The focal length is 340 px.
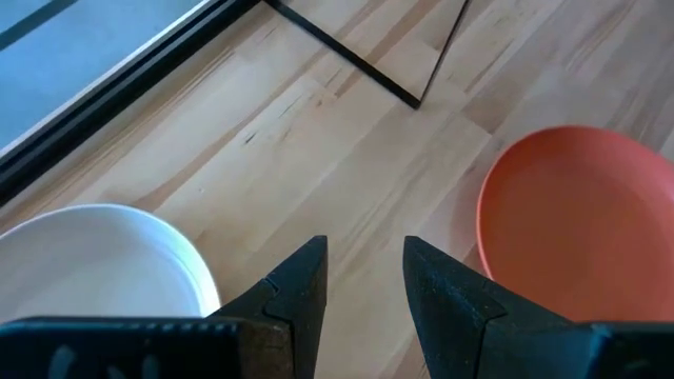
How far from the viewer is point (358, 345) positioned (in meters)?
0.262

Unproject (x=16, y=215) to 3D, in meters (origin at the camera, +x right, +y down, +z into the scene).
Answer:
(-0.267, 0.019, 0.279)

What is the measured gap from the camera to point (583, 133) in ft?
0.980

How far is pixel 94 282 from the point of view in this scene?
10.47 inches

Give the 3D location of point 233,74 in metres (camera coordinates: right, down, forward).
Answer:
(-0.104, -0.116, 0.333)

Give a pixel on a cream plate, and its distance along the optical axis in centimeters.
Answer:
[95,262], 27.0 centimeters

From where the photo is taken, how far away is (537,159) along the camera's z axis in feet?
0.996

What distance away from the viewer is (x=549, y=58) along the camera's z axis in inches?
14.18

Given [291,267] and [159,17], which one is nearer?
[291,267]

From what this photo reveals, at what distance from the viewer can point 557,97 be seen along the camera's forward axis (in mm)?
345

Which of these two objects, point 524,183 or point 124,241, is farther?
point 524,183

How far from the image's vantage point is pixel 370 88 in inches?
13.24

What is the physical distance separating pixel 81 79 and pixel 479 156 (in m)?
1.561

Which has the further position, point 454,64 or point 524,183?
point 454,64

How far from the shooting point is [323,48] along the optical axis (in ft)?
1.144

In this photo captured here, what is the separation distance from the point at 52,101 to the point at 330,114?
146.3 centimetres

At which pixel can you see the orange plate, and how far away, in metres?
[579, 232], 0.293 metres

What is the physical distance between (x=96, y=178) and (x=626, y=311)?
17.93 inches

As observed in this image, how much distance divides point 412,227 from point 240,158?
0.537ft

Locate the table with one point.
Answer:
[367,258]
